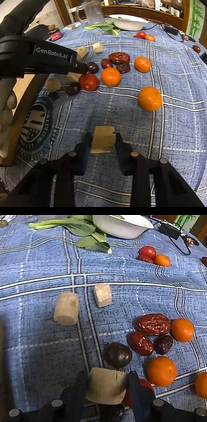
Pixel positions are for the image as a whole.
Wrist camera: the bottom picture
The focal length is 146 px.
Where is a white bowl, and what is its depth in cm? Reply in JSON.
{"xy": [122, 222], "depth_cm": 20.7}
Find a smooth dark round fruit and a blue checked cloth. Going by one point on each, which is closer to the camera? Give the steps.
Smooth dark round fruit: at (117, 355), depth: about 14.1 cm
Blue checked cloth: at (37, 272), depth: about 16.6 cm
Compare the depths: 14.1 < 16.6
Closer: smooth dark round fruit
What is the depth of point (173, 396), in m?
0.151
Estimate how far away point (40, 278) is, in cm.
16.3
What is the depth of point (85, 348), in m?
0.152
